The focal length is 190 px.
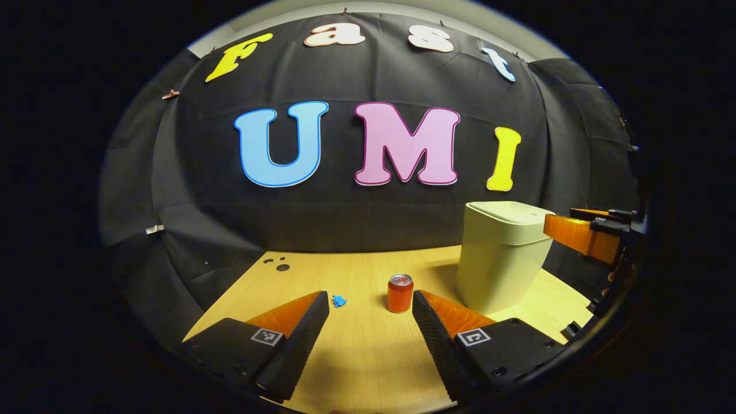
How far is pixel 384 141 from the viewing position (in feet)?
1.781

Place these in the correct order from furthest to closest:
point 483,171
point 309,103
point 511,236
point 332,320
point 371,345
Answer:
point 483,171
point 309,103
point 332,320
point 371,345
point 511,236

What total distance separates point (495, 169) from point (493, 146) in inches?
4.10

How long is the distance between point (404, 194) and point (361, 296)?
1.312 ft

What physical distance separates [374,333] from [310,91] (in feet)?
2.648

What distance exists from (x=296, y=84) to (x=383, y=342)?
0.880 metres

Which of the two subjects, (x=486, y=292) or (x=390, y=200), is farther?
(x=390, y=200)

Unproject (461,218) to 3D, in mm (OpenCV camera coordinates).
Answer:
(366, 27, 659)

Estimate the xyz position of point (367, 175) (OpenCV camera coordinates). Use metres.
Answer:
(-0.003, -0.139, 0.587)

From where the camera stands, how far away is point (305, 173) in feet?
1.852

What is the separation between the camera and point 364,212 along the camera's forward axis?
25.40 inches

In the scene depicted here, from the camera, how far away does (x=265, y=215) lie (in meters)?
0.622

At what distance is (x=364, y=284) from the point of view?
20.91 inches

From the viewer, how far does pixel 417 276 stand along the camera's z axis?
0.558 meters

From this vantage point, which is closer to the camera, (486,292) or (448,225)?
(486,292)

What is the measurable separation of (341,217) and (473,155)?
552mm

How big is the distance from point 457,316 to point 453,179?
594 millimetres

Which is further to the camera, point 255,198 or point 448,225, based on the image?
point 448,225

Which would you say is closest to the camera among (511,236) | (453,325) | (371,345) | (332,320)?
(453,325)

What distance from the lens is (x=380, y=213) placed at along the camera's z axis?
0.650m

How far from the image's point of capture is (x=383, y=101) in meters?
0.495

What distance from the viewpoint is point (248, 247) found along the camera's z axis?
65.8 cm

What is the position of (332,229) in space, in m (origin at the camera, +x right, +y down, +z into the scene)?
(-0.133, 0.071, 0.665)
